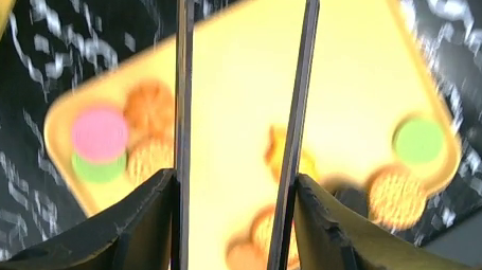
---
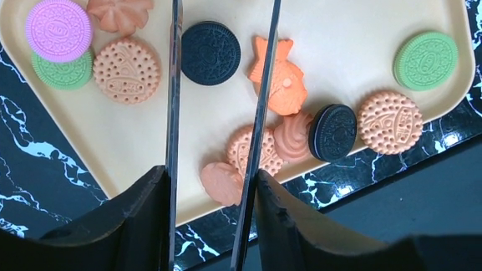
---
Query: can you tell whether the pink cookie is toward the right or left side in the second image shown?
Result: left
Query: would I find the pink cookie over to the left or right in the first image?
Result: left
